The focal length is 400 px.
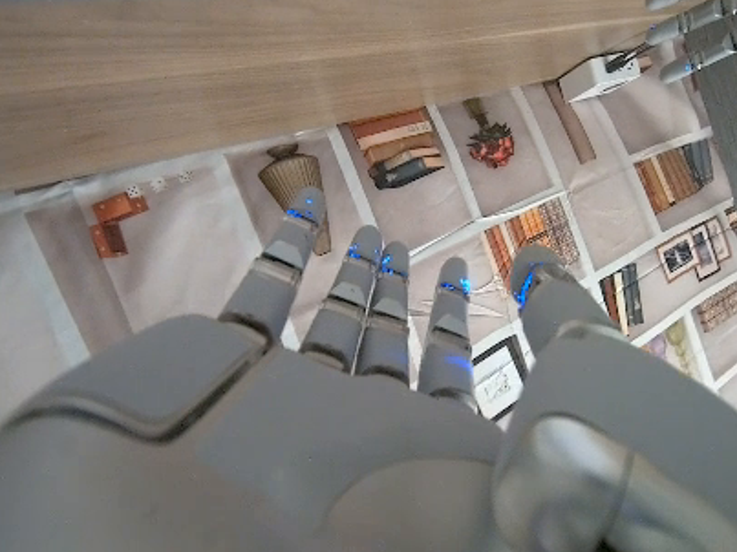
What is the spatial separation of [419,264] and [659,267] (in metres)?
0.520

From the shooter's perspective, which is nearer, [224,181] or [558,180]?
[224,181]

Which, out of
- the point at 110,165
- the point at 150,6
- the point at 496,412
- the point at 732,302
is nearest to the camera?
the point at 150,6

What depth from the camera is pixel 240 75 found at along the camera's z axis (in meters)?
0.339

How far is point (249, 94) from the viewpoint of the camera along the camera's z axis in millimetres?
369

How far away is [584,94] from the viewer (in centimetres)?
69.1

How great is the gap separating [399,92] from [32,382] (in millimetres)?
468

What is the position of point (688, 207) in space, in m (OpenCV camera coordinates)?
(0.658, -0.130, 0.791)

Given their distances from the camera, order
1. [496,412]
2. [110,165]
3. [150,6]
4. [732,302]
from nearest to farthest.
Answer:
[150,6] → [110,165] → [496,412] → [732,302]

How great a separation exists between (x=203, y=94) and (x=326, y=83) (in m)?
0.119

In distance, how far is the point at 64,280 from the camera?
1.330 feet

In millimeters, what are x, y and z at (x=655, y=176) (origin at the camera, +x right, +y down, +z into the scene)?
(563, -180, 759)

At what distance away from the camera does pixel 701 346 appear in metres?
0.764

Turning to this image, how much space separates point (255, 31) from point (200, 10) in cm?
4.5

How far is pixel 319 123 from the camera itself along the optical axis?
0.497 metres

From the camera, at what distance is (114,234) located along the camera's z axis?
423 millimetres

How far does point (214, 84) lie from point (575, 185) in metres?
0.586

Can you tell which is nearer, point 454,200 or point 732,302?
point 454,200

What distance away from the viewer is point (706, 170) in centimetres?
82.4

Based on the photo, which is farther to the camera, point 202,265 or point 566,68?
point 566,68

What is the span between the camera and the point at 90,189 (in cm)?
41.7

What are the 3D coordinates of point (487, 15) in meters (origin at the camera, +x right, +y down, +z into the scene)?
(0.117, -0.234, 0.389)

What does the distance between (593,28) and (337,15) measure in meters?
0.423
